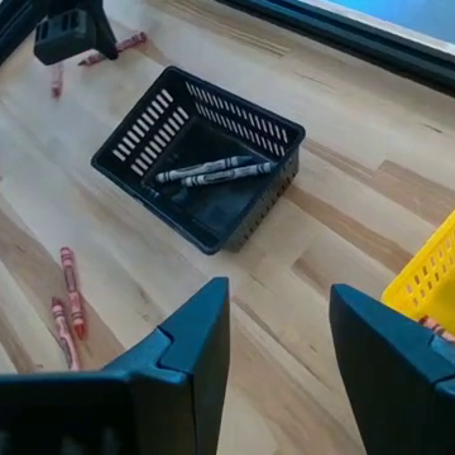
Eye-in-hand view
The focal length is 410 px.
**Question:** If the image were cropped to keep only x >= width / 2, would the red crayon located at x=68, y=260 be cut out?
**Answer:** Yes.

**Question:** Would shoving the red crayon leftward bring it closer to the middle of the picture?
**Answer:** No.

